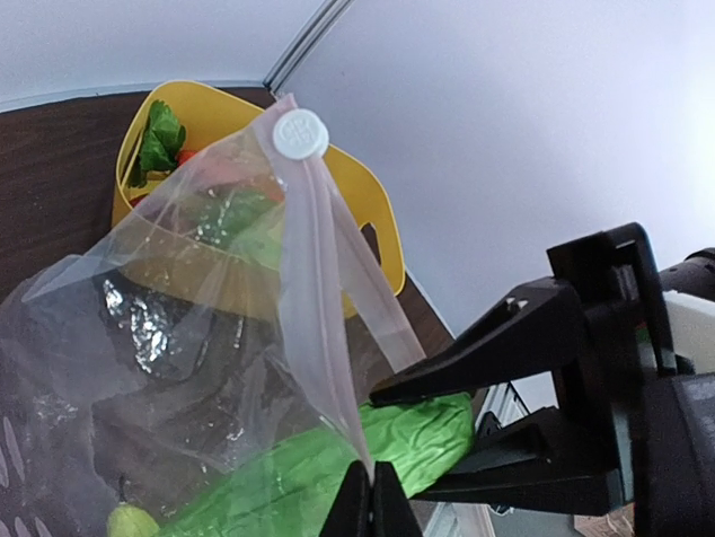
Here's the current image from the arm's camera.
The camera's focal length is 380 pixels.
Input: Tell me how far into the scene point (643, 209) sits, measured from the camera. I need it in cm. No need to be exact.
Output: roughly 46 cm
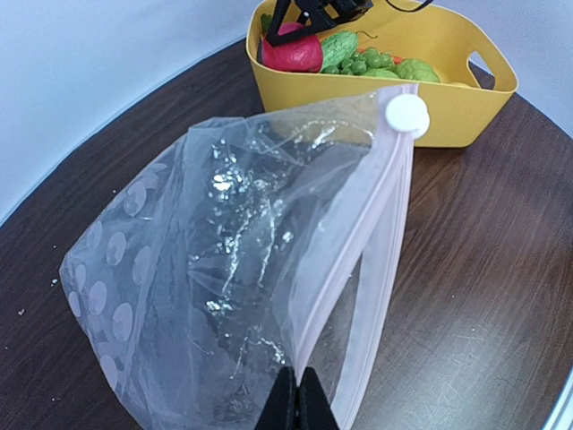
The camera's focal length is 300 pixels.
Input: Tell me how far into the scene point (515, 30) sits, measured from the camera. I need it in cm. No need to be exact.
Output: roughly 37 cm
